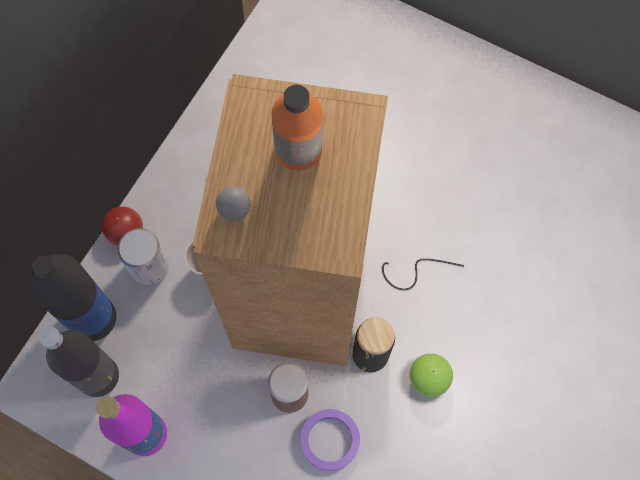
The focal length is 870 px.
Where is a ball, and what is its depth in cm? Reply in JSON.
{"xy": [233, 204], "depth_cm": 104.4}
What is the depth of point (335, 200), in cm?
109.1
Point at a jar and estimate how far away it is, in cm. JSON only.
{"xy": [373, 344], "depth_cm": 141.9}
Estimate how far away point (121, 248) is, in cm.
151.8
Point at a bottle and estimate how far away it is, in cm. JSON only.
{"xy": [297, 128], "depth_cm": 100.8}
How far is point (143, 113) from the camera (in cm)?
197.9
